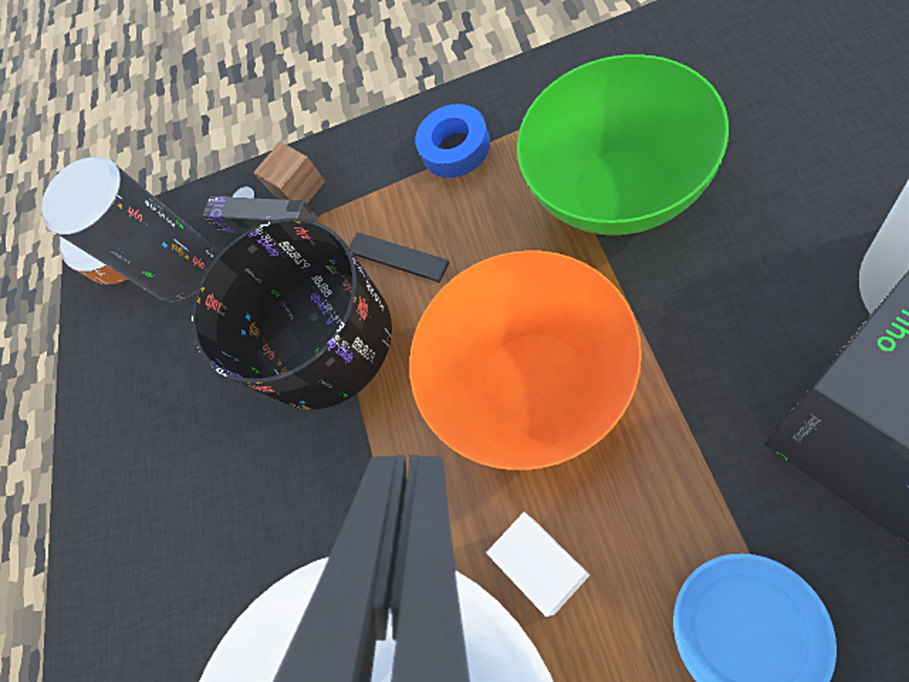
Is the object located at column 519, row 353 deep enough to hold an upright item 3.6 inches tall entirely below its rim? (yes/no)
no
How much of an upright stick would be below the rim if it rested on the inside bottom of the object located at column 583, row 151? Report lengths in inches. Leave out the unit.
2.3
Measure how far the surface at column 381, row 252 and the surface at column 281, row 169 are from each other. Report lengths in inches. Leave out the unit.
4.5
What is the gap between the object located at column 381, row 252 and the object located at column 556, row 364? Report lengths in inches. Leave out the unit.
2.6
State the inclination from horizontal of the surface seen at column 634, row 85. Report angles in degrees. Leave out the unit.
67
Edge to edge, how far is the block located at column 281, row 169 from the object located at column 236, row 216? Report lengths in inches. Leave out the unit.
0.2
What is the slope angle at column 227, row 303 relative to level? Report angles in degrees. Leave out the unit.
87
